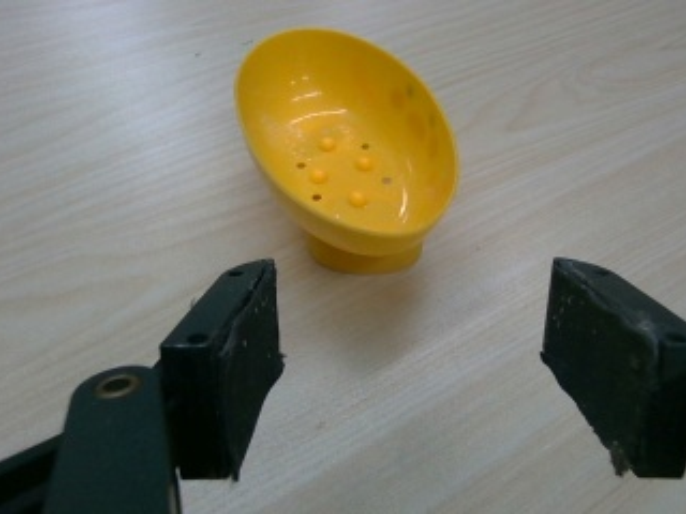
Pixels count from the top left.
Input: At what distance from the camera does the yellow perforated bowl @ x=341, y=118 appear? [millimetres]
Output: 218
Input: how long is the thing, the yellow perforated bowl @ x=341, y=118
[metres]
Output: 0.116
